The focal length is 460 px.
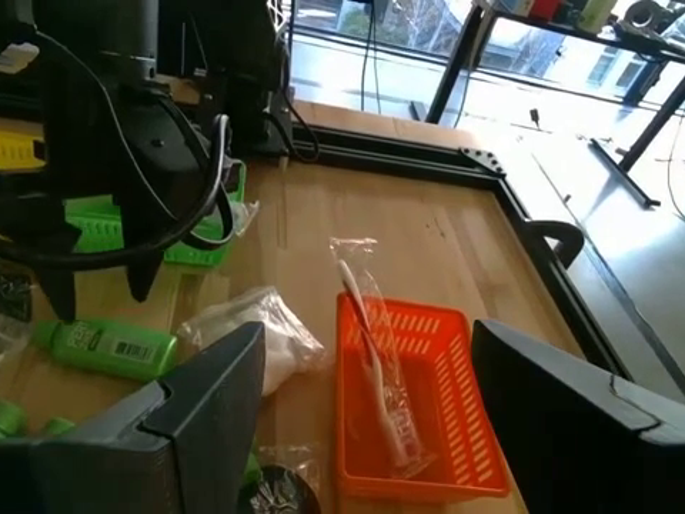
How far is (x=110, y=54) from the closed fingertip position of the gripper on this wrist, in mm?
206

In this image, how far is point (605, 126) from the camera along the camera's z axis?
3.526 m

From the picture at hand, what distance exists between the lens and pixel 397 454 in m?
0.331

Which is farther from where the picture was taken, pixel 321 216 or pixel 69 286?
pixel 321 216

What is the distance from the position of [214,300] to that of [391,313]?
15.6 centimetres

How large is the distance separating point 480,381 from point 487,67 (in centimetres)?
377.7

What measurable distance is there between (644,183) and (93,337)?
11.227 feet

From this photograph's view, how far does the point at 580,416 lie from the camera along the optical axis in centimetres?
6.8

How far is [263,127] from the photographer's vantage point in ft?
1.895

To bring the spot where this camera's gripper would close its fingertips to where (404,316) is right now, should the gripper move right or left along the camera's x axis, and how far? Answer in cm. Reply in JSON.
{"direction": "right", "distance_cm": 4.4}

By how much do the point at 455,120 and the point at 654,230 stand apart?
126.4 cm

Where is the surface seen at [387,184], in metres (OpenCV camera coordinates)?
(0.060, -0.097, 0.620)

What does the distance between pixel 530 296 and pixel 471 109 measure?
114.03 inches

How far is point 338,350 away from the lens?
34.5cm

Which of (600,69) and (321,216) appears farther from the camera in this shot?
(600,69)

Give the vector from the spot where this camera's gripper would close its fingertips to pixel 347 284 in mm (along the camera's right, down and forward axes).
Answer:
(-4, 4, 257)

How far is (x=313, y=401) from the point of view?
1.181 ft

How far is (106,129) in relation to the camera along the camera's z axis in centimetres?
22.9

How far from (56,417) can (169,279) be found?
150 mm

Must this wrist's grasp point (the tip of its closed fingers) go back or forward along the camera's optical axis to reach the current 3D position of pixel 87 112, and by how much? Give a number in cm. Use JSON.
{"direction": "forward", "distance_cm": 11.5}

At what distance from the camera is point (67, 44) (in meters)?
0.212

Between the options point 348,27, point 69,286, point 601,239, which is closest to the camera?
point 69,286

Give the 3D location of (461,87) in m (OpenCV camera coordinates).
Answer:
(0.711, -1.012, 2.763)

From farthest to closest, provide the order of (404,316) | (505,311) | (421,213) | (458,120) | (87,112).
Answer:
(458,120) → (421,213) → (505,311) → (404,316) → (87,112)

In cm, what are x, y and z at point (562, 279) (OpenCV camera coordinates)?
(25.4, 2.6, 53.6)

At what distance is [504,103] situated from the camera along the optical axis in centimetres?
335.8
